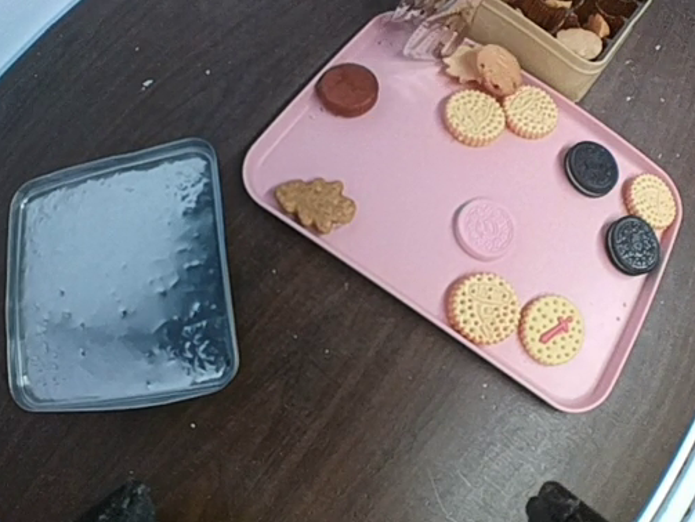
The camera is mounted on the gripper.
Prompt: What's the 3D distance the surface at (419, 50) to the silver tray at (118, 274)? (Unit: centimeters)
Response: It comes to 29.6 cm.

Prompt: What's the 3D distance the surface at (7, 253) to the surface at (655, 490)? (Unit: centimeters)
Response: It comes to 53.7 cm.

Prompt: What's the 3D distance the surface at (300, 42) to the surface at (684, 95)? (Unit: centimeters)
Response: It comes to 38.0 cm.

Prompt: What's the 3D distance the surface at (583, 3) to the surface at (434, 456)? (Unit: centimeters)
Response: It comes to 38.7 cm.

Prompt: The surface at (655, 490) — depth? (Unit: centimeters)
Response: Somewhere near 26.8 cm.

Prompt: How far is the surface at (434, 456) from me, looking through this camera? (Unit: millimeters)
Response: It's 279 mm away.

